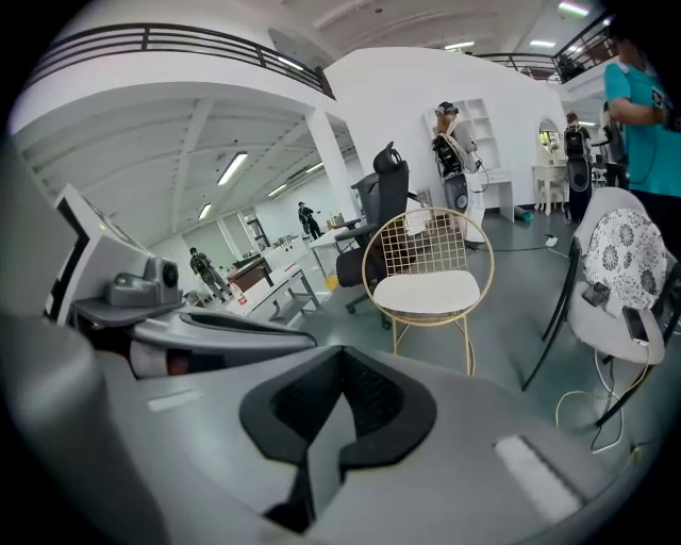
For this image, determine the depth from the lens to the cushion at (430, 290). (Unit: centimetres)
55.9 centimeters.
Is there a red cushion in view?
No.
